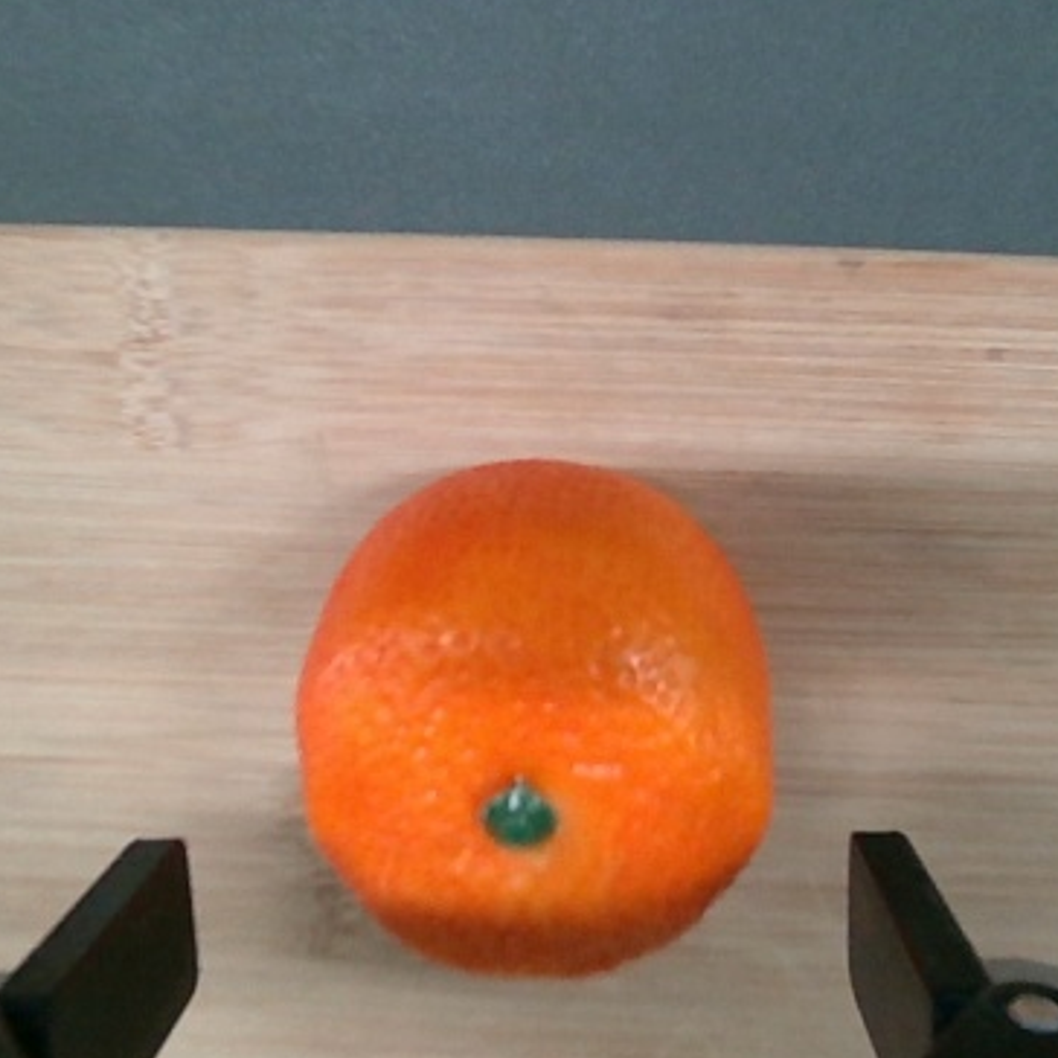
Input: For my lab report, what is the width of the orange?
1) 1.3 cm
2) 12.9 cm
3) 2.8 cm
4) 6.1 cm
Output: 4) 6.1 cm
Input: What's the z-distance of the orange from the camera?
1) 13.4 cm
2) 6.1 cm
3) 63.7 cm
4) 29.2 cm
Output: 1) 13.4 cm
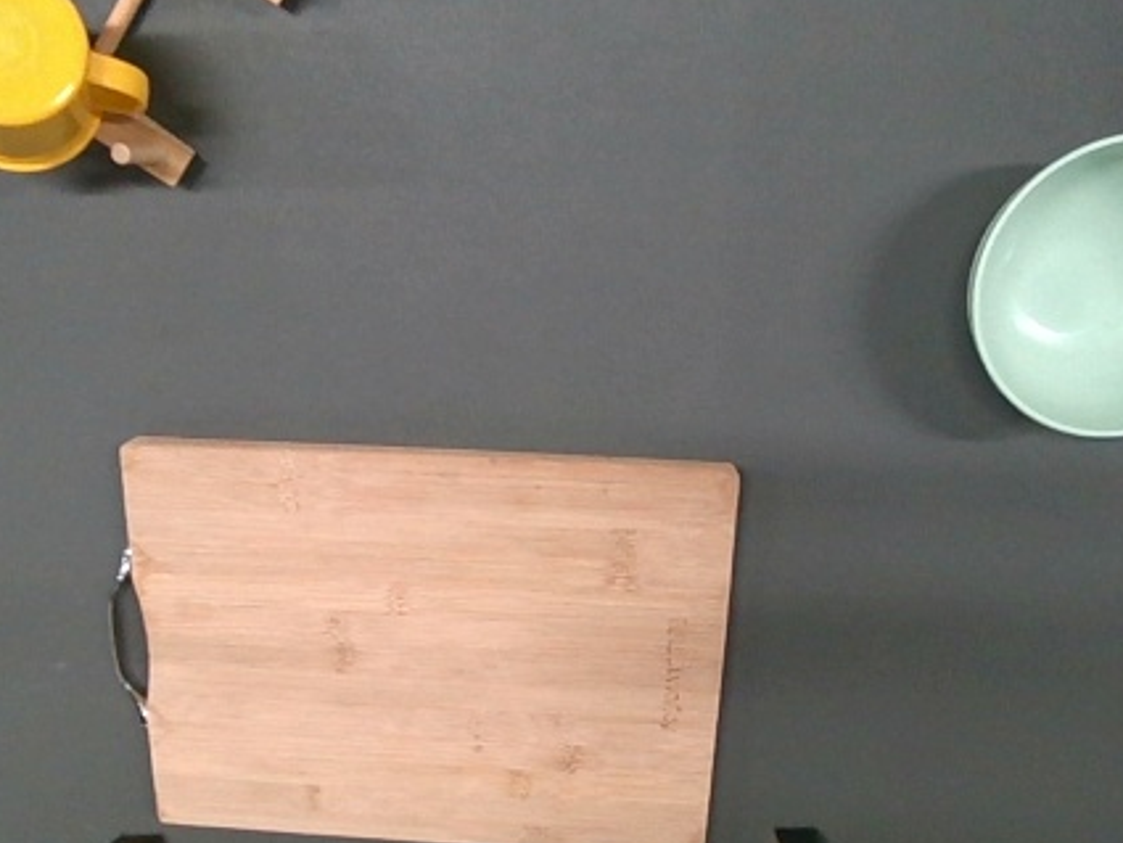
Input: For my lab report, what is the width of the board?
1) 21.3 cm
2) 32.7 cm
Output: 2) 32.7 cm
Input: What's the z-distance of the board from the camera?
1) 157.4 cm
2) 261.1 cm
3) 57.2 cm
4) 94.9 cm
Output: 3) 57.2 cm
